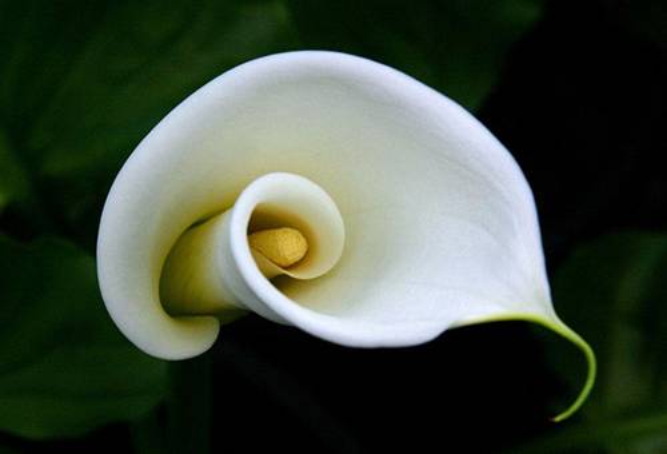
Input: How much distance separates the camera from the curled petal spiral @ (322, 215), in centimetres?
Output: 42.8
